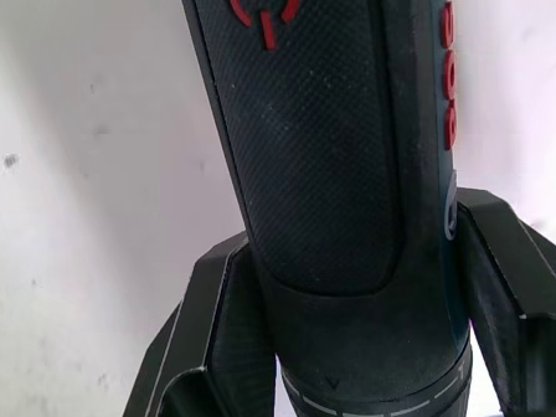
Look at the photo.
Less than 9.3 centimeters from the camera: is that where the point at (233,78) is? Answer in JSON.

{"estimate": true}

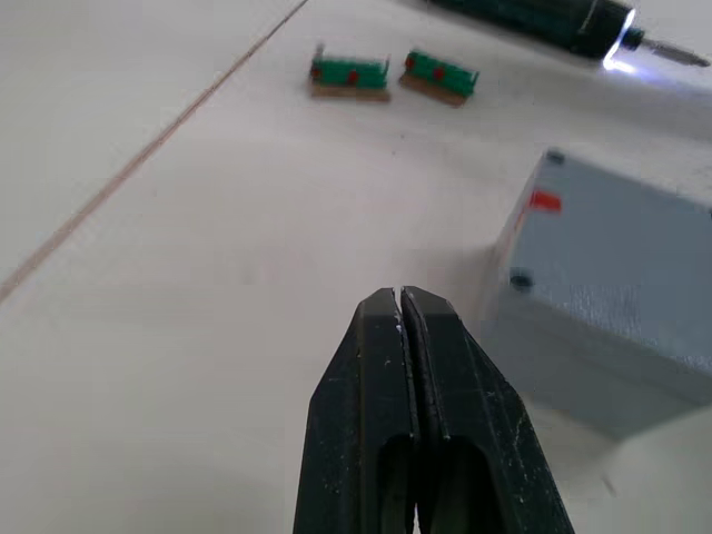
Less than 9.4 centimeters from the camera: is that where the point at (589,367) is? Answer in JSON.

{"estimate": false}

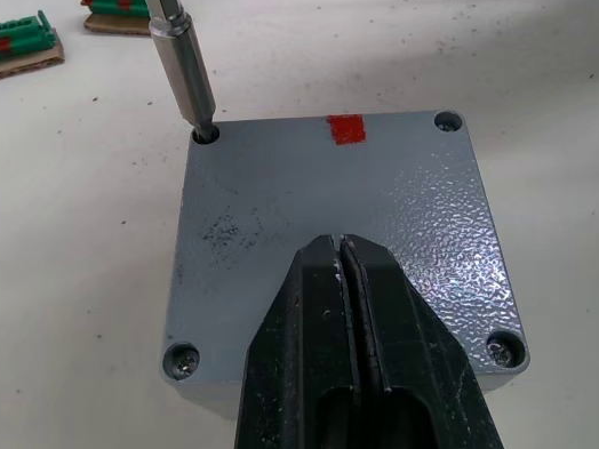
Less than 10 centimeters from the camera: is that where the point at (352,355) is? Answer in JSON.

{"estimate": true}

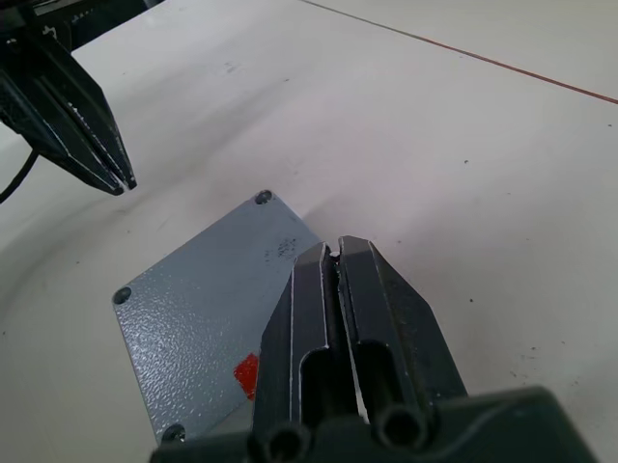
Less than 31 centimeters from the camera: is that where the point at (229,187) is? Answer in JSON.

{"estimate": true}

